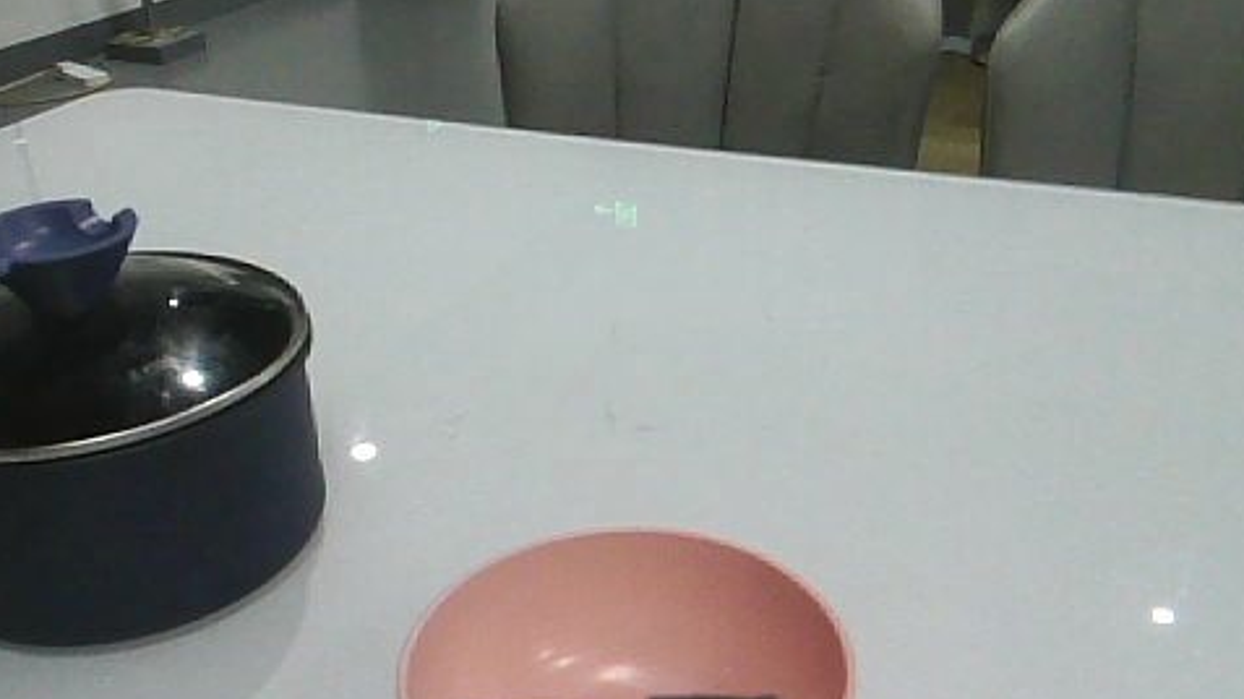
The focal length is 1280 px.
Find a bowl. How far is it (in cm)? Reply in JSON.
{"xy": [608, 622], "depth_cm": 44.0}
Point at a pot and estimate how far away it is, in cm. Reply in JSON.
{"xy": [87, 429], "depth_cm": 44.4}
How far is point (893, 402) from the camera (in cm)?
62.3
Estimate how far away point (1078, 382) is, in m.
0.634
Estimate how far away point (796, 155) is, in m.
1.402
